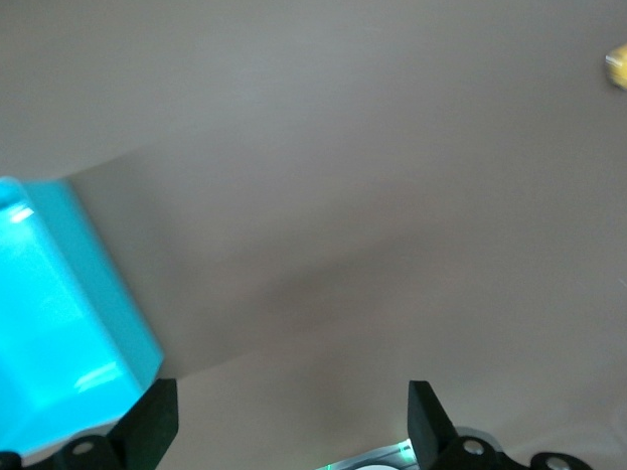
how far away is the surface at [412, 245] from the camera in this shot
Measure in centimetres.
55.9 cm from the camera.
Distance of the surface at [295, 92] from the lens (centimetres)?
The depth is 49.6 cm.
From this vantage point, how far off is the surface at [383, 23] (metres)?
Somewhere near 0.476 m.
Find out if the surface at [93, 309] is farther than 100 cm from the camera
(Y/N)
N
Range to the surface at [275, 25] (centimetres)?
I'd say 47.3 cm.
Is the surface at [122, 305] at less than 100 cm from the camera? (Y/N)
Y
